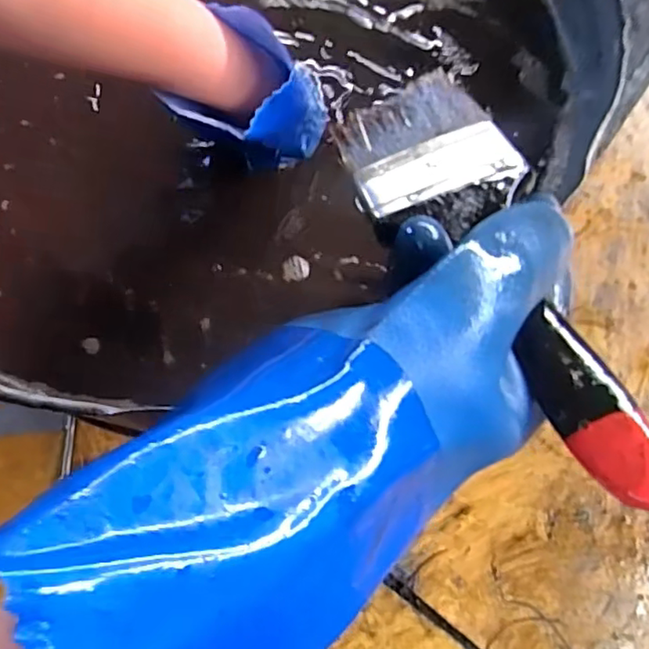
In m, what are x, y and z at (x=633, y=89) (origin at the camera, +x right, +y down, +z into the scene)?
(0.429, -0.328, 0.862)

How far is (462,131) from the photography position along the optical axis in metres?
0.275

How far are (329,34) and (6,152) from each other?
0.862ft

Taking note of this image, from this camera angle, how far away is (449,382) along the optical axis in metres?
0.184

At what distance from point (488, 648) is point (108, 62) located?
2.183 ft

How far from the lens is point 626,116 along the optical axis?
2.809ft

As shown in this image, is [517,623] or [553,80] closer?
[553,80]

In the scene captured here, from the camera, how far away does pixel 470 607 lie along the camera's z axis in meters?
0.683

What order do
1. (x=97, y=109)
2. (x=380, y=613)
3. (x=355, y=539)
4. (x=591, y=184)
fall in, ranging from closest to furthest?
(x=355, y=539) → (x=97, y=109) → (x=380, y=613) → (x=591, y=184)

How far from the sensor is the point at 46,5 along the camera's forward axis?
260 millimetres

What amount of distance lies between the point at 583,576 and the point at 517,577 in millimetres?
75

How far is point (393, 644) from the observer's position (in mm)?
662

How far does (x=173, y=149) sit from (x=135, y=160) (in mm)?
30

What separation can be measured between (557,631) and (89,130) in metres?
0.678

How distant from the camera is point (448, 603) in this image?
682mm

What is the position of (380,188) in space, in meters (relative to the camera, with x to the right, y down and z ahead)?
(0.025, -0.060, 0.268)

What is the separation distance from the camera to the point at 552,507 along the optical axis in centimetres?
71.7

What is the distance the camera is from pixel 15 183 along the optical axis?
1.424 ft

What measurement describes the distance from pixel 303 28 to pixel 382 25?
6.4cm

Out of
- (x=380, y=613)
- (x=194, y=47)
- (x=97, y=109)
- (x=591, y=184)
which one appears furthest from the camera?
(x=591, y=184)

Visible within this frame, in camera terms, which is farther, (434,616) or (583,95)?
(434,616)

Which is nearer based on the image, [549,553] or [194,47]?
[194,47]

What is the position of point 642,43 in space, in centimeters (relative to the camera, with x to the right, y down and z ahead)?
(44.7, -39.7, 87.1)
